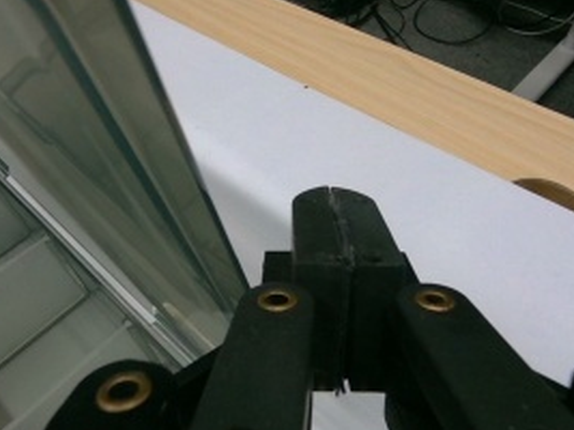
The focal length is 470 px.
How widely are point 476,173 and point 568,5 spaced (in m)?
1.622

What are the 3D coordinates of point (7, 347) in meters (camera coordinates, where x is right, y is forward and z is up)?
(-0.104, 0.175, -0.049)

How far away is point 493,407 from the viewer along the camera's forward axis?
2.03 inches

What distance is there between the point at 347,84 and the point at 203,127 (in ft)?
0.360

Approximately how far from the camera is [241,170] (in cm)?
23.8

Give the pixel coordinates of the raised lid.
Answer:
[91,104]

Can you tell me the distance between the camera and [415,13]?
147.7cm

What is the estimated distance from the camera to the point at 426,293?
0.073m

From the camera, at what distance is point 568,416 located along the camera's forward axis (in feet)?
0.165

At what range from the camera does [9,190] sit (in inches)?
7.10

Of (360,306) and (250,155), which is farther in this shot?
(250,155)

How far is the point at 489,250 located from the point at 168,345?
0.140 metres

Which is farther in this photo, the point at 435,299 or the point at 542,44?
the point at 542,44

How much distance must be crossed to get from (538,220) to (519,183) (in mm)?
53

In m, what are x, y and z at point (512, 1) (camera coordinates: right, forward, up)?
(0.744, 1.504, 0.706)

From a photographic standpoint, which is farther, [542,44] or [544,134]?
[542,44]

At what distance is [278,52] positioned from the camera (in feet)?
1.110

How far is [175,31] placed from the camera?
1.056 feet
